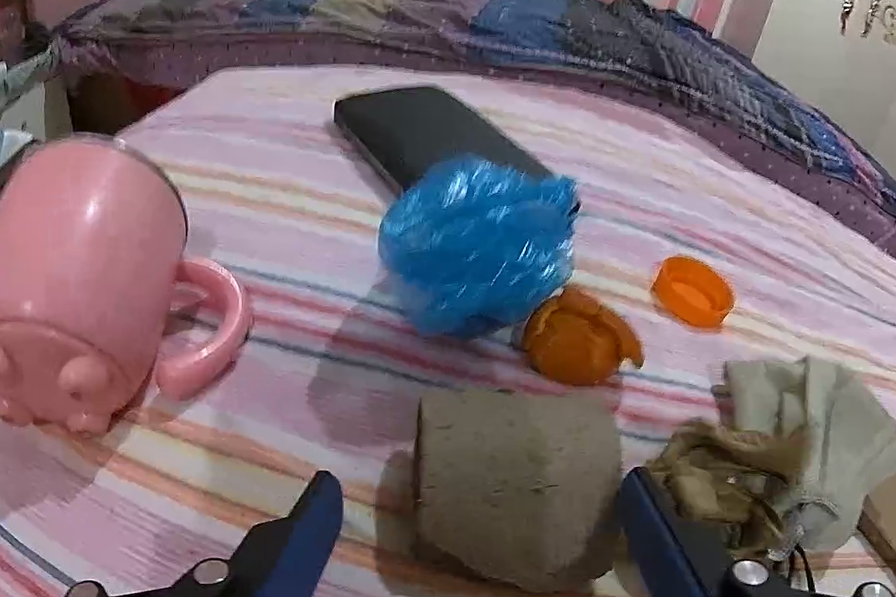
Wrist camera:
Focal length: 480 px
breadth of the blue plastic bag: 6 cm.
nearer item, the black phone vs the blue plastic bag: The blue plastic bag.
